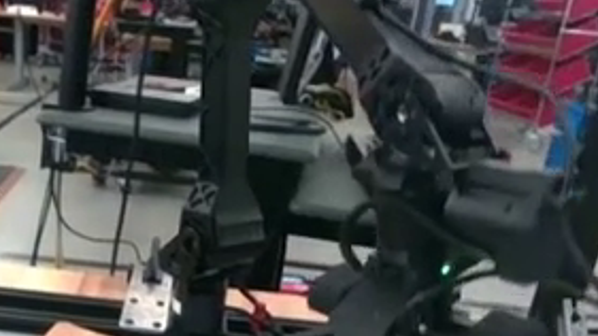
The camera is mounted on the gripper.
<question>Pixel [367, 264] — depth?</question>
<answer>Measured from the camera, pixel [367, 264] is 53.0 centimetres away.</answer>
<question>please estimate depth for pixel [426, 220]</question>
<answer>In this image, the depth of pixel [426, 220] is roughly 48.8 centimetres.</answer>
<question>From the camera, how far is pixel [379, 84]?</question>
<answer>From the look of it, pixel [379, 84] is 49.6 centimetres from the camera.</answer>
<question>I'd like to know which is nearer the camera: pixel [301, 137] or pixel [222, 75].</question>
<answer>In the comparison between pixel [301, 137] and pixel [222, 75], the closer to the camera is pixel [222, 75].</answer>
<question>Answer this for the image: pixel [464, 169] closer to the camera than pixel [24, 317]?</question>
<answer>yes</answer>
